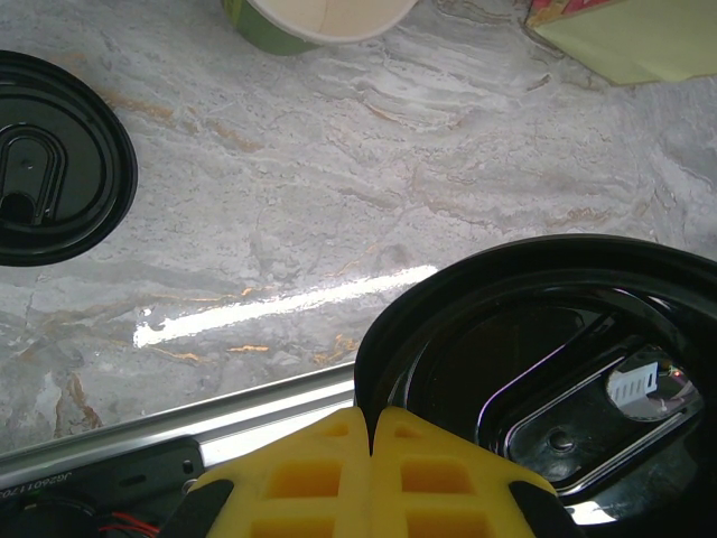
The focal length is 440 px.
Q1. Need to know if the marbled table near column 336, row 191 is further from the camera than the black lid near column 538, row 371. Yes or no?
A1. yes

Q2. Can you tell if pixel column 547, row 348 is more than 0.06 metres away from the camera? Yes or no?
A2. yes

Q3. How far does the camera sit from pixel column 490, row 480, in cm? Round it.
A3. 6 centimetres

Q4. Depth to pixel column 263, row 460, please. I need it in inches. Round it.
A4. 3 inches

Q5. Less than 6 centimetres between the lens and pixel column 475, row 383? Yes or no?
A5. no

